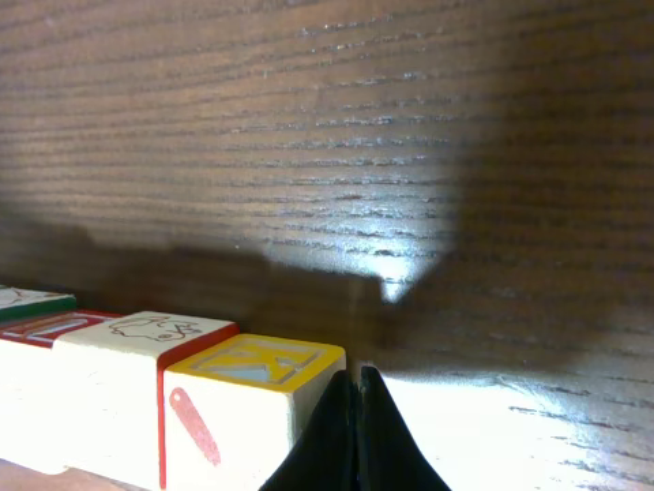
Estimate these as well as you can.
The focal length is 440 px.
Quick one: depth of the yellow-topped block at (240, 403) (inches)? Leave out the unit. 3.3
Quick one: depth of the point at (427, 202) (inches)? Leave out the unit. 3.4
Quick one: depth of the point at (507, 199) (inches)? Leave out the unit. 3.2
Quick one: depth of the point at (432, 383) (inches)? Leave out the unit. 3.9
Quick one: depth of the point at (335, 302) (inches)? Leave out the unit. 4.0
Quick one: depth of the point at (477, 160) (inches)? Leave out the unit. 3.2
